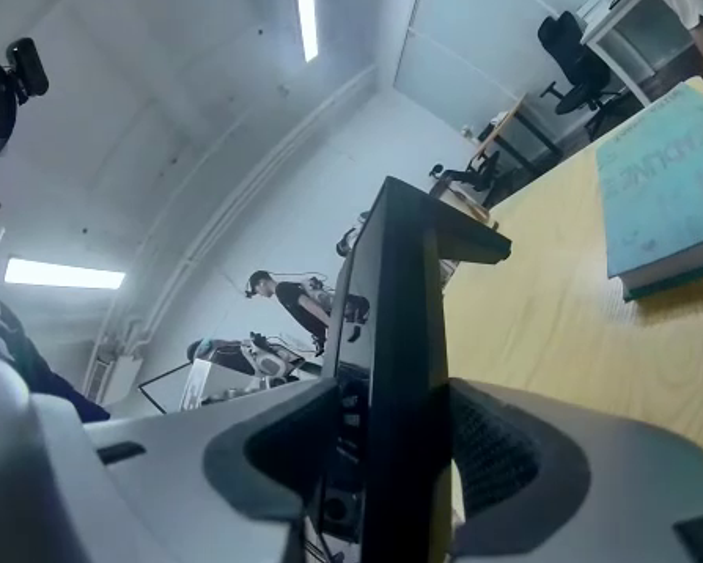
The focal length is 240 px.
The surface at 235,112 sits 267 cm from the camera.
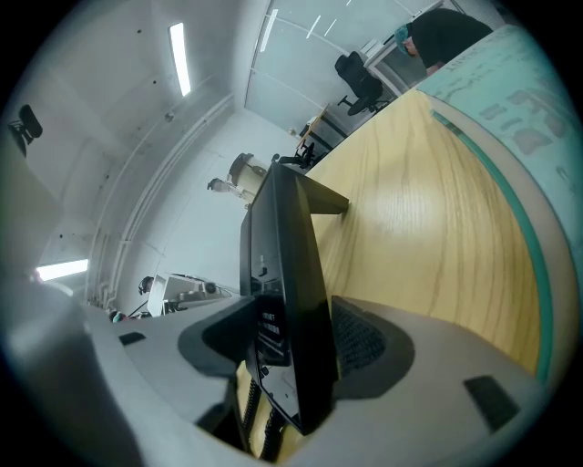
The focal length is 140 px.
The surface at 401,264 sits 9 cm from the camera.
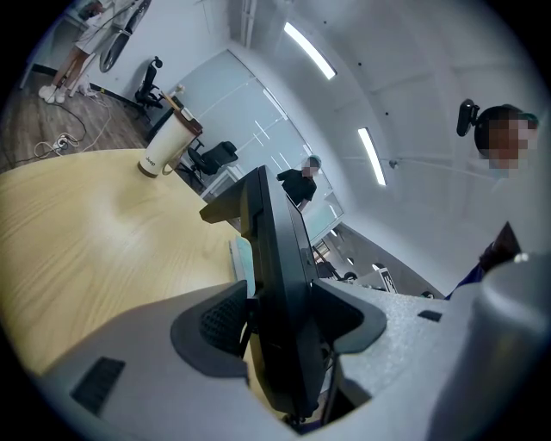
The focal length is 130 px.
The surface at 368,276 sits 18 cm from the camera.
